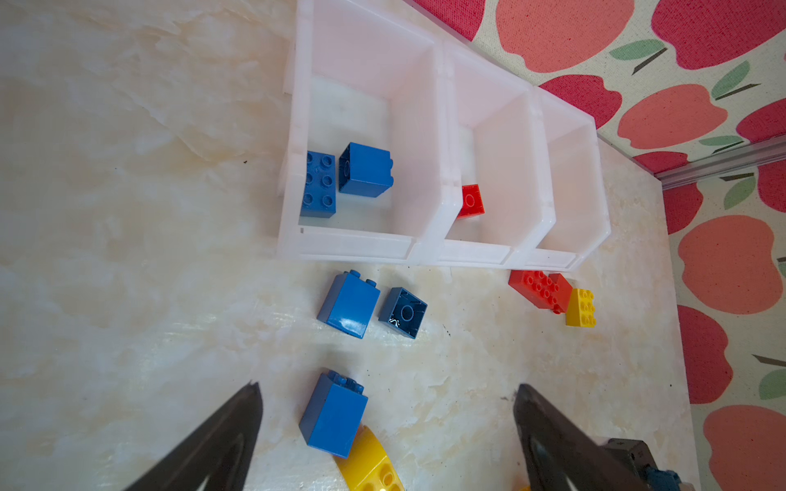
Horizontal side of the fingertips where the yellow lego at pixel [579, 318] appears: right
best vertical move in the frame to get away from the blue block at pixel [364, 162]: down
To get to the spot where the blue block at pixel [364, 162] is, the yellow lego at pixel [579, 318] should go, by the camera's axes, 0.272 m left, 0.157 m up and 0.130 m back.
